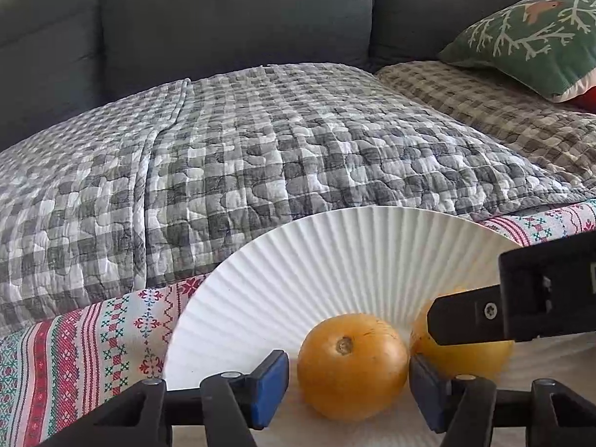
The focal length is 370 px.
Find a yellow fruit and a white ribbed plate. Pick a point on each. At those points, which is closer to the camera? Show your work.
Yellow fruit: pixel (353, 361), depth ≈ 14.2 cm
White ribbed plate: pixel (379, 262), depth ≈ 22.2 cm
Compare the depths: 14.2 < 22.2
Closer to the camera: yellow fruit
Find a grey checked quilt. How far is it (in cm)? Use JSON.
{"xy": [140, 191], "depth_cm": 23.8}
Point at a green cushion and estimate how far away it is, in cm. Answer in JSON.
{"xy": [561, 41], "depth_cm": 32.8}
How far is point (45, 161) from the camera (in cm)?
30.0
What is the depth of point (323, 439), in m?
0.152
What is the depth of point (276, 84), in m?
0.493
